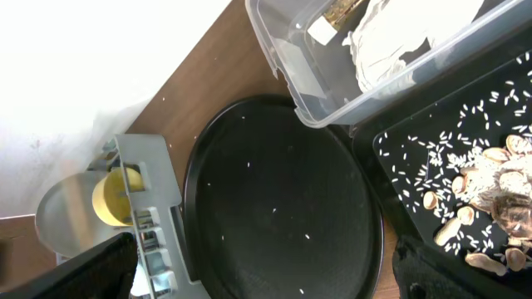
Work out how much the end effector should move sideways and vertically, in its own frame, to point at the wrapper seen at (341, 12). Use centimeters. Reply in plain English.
The in-plane displacement from the gripper axis to the wrapper seen at (341, 12) amounts to 8.8 centimeters right and 8.5 centimeters up.
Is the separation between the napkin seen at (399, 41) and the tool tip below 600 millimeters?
yes
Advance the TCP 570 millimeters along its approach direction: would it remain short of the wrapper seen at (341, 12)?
no
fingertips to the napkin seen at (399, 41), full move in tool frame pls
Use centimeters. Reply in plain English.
In the end effector's frame, the offset from the fingertips to the napkin seen at (399, 41) is 13.9 centimeters right, 5.7 centimeters up and 22.7 centimeters forward.
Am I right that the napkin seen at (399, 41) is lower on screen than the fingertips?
No.
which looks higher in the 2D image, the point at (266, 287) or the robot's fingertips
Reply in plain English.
In the 2D image, the robot's fingertips appear higher than the point at (266, 287).
